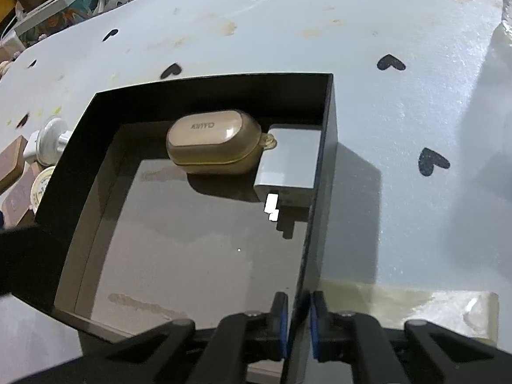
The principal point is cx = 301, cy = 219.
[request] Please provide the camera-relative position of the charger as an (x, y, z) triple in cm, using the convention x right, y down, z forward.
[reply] (-0.7, -2.8, 20.1)
